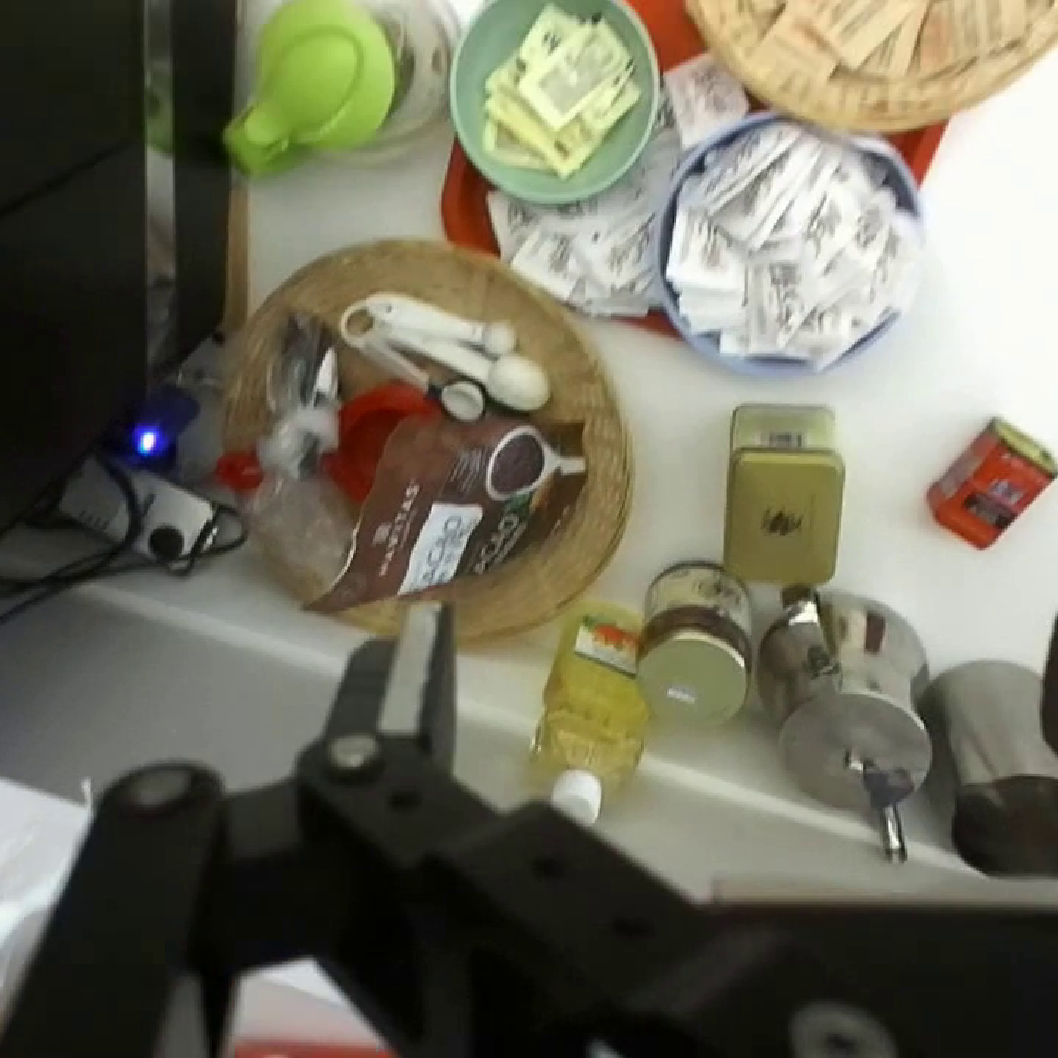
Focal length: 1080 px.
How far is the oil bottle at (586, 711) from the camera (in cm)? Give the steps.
Real span ≈ 7.3 cm
Endpoints: (544, 702), (646, 724)
Span in pixels = √((646 − 544)² + (724 − 702)²) = 104 px
Depth = focal length × real span / span in pixels = 1080 × 7.3 / 104 = 75.8 cm
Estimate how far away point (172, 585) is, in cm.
81.1
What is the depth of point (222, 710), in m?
0.739
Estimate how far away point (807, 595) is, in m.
0.701
